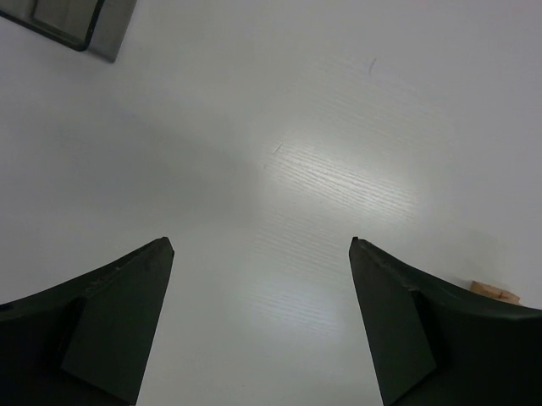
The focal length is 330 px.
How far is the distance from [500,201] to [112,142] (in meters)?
0.384

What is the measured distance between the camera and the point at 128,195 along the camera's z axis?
291 mm

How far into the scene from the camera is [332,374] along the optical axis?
360 mm

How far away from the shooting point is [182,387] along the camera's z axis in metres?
0.338

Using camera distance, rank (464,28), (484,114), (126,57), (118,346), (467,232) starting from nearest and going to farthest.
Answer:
(118,346), (126,57), (464,28), (484,114), (467,232)

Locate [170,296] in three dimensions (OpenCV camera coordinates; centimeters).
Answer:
(-9.9, 8.9, 31.6)

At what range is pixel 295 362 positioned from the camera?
350mm

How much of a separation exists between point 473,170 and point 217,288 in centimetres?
28.2

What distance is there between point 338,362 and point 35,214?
1.079 ft

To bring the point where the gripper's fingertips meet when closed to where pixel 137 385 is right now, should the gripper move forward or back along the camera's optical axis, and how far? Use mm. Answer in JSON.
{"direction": "back", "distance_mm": 37}

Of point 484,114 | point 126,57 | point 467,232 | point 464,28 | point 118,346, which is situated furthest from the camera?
point 467,232

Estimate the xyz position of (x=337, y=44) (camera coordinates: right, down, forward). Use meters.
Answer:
(0.055, -0.139, 0.289)

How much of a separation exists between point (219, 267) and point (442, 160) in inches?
9.51

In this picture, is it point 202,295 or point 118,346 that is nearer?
point 118,346

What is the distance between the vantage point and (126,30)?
0.867ft

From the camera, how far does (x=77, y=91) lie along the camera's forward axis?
268 millimetres

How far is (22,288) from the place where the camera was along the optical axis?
0.295 m

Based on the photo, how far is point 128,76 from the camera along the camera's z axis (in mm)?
271

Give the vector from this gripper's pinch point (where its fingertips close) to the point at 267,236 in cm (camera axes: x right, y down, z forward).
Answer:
(0.0, 1.3, 16.7)

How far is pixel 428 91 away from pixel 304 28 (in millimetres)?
130

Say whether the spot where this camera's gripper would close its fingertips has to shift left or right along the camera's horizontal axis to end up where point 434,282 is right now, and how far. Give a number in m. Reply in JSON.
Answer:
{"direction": "right", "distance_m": 0.051}

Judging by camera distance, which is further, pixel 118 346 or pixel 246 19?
pixel 246 19

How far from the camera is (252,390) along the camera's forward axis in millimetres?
350

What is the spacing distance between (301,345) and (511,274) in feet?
0.805

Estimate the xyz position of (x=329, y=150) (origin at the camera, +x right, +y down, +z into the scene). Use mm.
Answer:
(51, -49, 307)

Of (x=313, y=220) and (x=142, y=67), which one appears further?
(x=313, y=220)

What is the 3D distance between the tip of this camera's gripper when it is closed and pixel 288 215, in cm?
16.7
